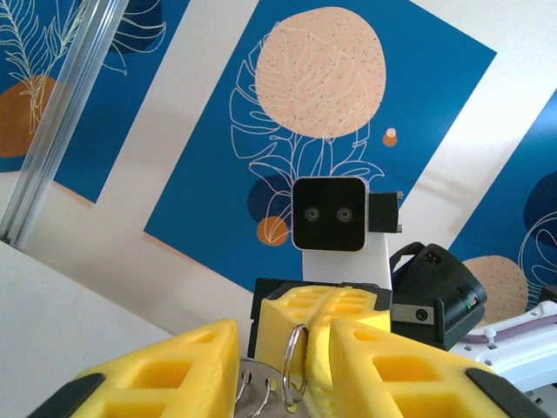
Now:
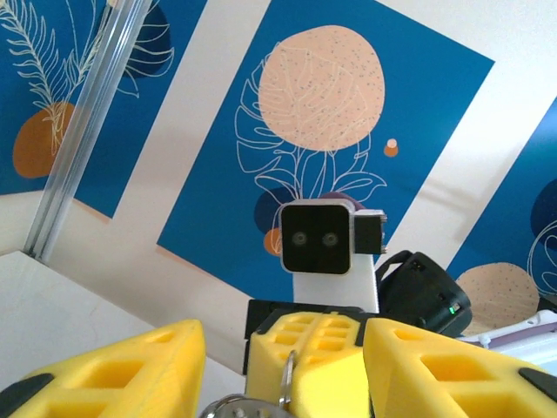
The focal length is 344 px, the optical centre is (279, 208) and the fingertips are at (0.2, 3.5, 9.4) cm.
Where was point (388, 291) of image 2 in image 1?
[400, 283]
